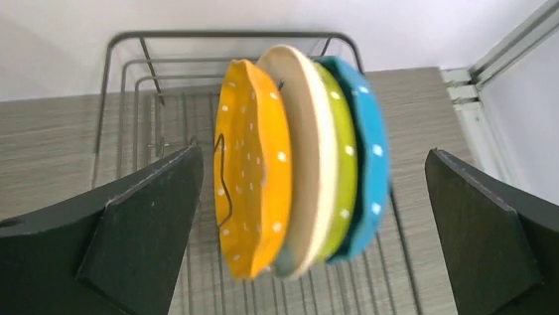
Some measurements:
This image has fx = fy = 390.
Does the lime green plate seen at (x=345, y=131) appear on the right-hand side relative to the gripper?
yes

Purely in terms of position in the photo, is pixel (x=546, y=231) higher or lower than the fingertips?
lower

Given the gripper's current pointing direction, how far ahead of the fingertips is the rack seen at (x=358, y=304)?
3 centimetres

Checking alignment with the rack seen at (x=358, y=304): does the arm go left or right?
right

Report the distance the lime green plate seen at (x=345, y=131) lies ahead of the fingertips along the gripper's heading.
9 centimetres

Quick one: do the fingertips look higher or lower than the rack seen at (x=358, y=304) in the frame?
higher

